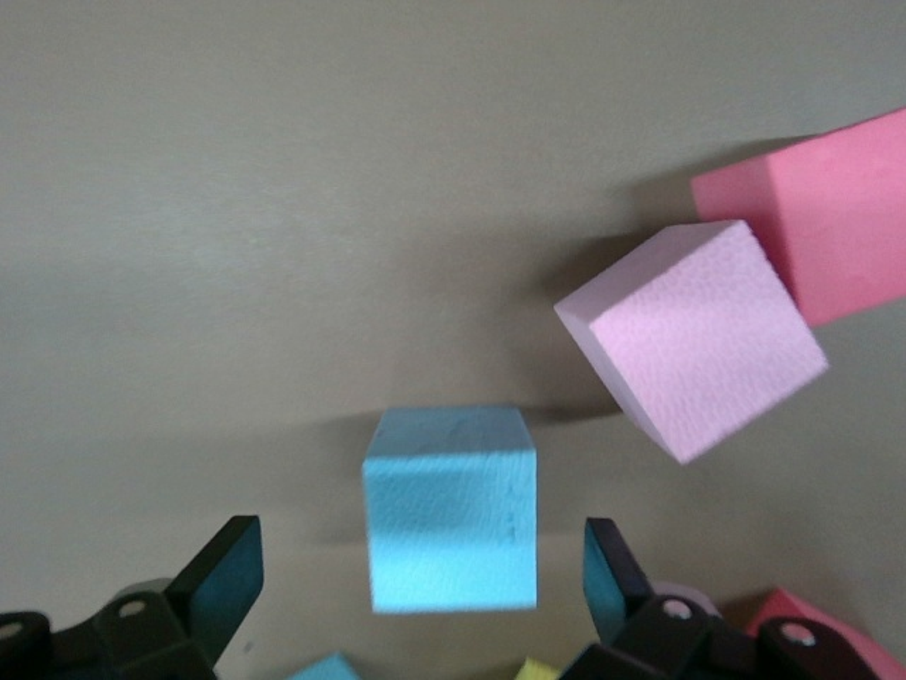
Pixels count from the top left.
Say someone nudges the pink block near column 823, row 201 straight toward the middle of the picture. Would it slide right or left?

Left.

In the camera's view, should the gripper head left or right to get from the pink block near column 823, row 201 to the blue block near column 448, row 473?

Left.

